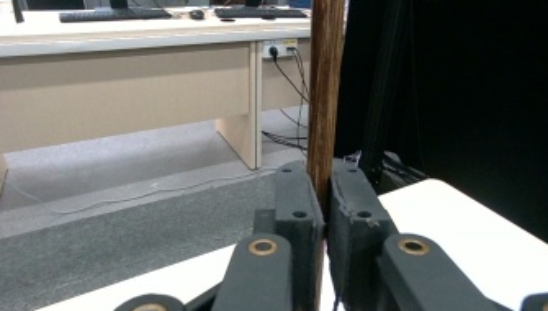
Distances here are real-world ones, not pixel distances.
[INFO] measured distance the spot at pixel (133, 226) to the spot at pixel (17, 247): 0.42 m
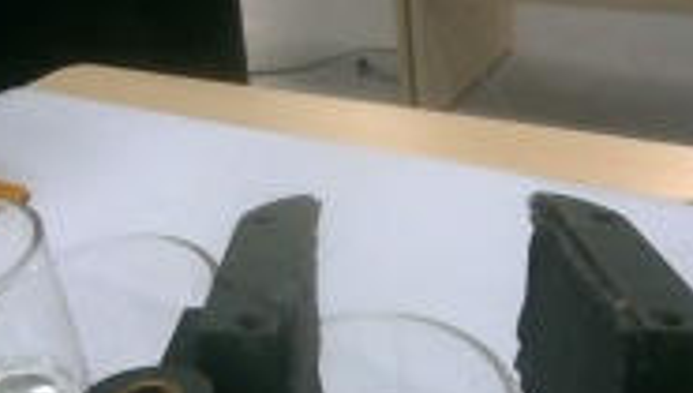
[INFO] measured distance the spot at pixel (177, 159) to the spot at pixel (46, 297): 0.25 m
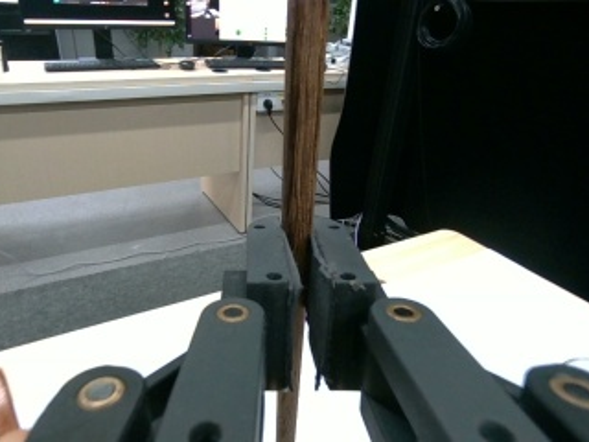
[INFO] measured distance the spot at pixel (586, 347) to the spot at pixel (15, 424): 0.56 m
